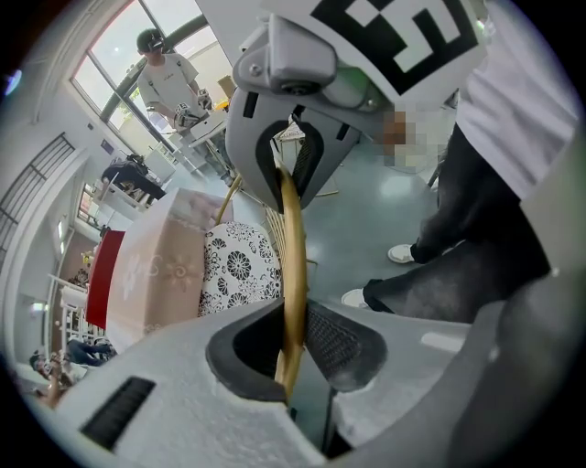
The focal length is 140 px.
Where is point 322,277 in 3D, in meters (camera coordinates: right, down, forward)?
(0.171, 0.268, 0.771)

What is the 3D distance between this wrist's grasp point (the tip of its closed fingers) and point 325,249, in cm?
75.9

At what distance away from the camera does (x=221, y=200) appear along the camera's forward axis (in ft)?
1.711

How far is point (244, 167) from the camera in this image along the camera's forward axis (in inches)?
3.81

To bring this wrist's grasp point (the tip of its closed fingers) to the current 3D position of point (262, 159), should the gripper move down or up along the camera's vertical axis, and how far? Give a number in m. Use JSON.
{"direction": "up", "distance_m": 0.108}

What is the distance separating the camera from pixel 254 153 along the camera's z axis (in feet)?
0.291

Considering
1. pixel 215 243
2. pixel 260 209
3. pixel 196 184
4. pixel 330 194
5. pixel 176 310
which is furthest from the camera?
pixel 196 184

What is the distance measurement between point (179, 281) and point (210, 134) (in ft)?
2.587

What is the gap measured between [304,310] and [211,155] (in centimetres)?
160.9

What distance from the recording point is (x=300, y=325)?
9.1cm

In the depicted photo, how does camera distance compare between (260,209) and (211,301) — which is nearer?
(211,301)

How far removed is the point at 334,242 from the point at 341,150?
2.599 ft

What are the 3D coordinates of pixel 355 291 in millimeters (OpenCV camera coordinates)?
(330, 317, 663)

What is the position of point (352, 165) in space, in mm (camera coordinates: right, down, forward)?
(524, -578, 1095)

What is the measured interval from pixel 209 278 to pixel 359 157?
4.670 ft

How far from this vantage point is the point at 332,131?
8.3cm

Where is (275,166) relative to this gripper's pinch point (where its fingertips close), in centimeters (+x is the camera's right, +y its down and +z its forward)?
(-2.5, -11.3, 1.0)

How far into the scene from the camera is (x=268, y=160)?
4.12 inches

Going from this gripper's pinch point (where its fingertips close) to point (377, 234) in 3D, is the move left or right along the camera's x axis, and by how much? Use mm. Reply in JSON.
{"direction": "right", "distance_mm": 519}

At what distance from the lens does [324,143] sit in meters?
0.090

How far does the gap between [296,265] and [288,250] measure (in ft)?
0.042

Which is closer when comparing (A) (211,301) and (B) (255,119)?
(B) (255,119)

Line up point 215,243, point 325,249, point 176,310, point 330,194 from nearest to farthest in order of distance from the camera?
point 176,310, point 215,243, point 325,249, point 330,194

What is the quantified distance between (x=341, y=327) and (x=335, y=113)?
12.4 centimetres

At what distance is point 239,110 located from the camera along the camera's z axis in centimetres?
6.2

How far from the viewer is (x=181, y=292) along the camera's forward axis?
33.0 centimetres

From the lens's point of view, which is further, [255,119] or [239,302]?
[239,302]
